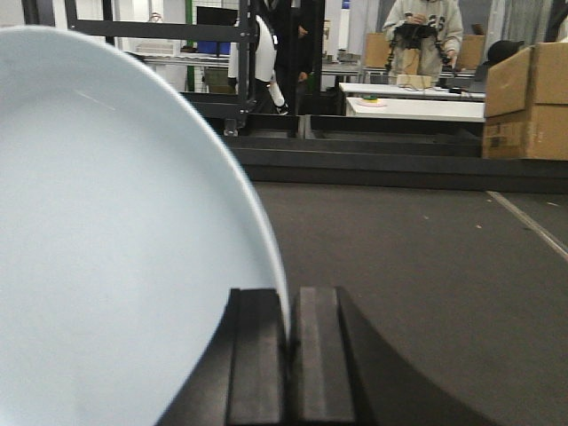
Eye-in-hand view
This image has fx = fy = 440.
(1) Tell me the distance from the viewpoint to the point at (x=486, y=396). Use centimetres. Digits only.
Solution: 45.6
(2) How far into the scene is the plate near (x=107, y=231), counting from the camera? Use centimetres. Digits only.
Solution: 15.9
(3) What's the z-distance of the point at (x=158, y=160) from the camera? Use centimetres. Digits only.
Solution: 15.4
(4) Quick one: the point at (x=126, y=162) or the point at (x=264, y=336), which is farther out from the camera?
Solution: point at (x=126, y=162)
